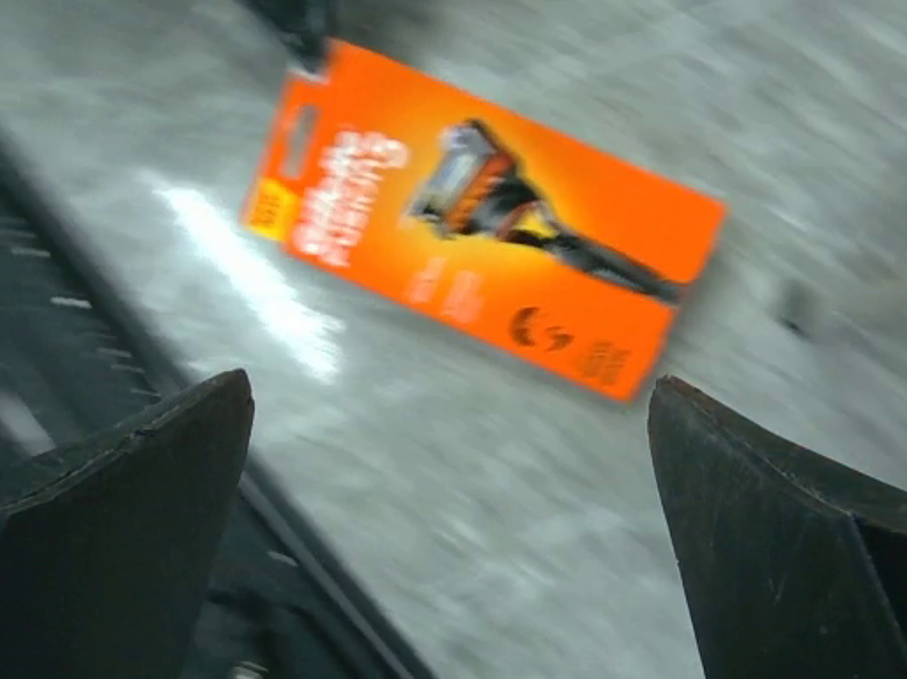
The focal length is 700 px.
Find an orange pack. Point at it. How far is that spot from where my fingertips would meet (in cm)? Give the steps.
Where the fingertips would meet: pixel (444, 390), depth ≈ 14.9 cm
Orange pack: pixel (458, 209), depth ≈ 30.6 cm
Forward = object depth − fingertip depth = 30.6 − 14.9 = 15.7 cm
Right of the fingertips ≈ 0.1 cm
Down from the fingertips ≈ -6.0 cm
Total distance = √(forward² + right² + down²) = √(15.7² + 0.1² + (-6.0)²) = 16.8 cm
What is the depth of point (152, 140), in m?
0.38
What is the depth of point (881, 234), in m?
0.33
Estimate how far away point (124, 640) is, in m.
0.10
